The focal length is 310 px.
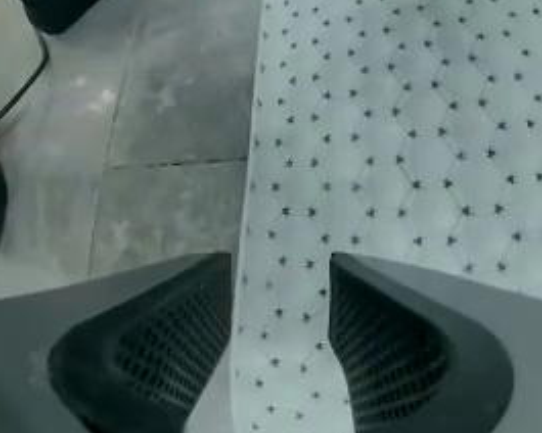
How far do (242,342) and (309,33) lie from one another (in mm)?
173

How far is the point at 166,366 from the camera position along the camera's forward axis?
3.55 inches

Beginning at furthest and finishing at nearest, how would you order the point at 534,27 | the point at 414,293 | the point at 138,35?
the point at 138,35, the point at 534,27, the point at 414,293

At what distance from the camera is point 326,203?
150 millimetres

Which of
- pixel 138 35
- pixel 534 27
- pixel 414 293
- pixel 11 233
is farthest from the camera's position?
pixel 11 233

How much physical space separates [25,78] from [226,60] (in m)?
0.34

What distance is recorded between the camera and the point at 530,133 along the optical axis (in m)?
0.11

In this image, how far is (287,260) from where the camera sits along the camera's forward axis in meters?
0.16

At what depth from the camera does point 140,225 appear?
197 mm

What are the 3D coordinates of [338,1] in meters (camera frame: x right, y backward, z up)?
(0.042, -0.150, 0.125)

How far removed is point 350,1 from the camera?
147mm

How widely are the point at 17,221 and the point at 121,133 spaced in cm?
16.7

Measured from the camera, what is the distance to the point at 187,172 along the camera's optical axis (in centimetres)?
18.5

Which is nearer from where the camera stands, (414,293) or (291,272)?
(414,293)

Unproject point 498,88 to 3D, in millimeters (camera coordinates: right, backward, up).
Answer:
(107, -116, 52)

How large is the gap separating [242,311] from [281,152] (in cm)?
8.4

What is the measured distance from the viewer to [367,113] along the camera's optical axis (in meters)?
0.14

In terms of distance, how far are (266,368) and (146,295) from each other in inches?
3.80

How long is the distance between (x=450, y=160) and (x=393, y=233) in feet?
0.14

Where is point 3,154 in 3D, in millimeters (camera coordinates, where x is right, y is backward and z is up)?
(-327, -310, 50)

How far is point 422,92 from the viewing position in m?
0.13

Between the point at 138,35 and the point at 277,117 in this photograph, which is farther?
the point at 138,35

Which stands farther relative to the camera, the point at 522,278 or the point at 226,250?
the point at 226,250
